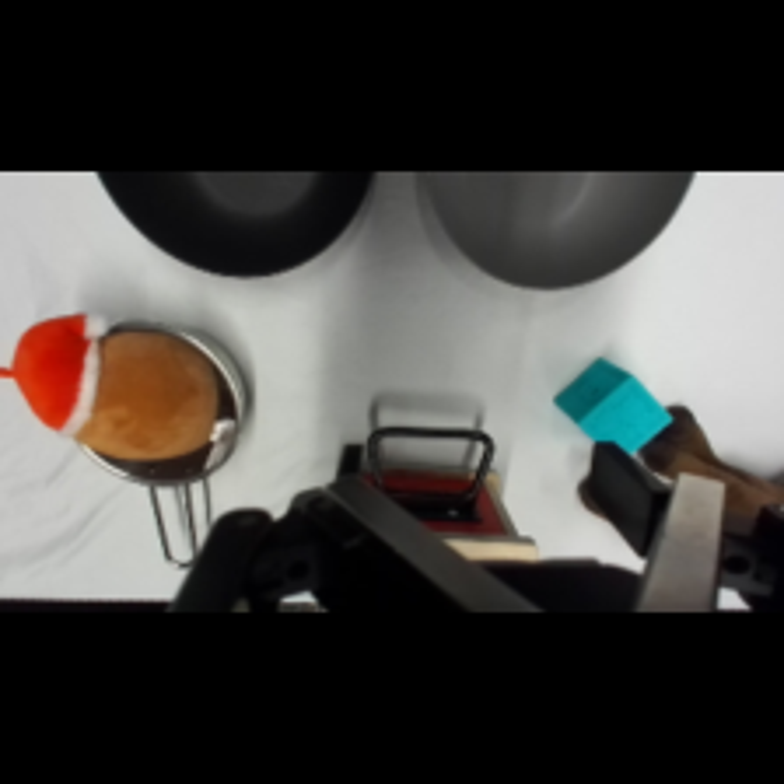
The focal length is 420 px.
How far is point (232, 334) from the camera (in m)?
0.352
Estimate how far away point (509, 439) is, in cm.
39.5
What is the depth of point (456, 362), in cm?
36.8
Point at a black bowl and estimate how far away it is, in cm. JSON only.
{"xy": [236, 218], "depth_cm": 32.0}
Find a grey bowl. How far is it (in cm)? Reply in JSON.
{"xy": [554, 225], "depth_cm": 33.3}
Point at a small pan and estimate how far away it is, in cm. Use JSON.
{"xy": [183, 467], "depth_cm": 34.6}
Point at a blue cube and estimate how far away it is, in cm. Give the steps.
Location: (614, 404)
Edges: (577, 374), (646, 443)
Size in pixels = √((646 - 577)² + (443 - 374)²) = 98 px
Real size ≈ 7.8 cm
Depth = focal length · real size / size in pixels = 420 · 7.8 / 98 = 33.4 cm
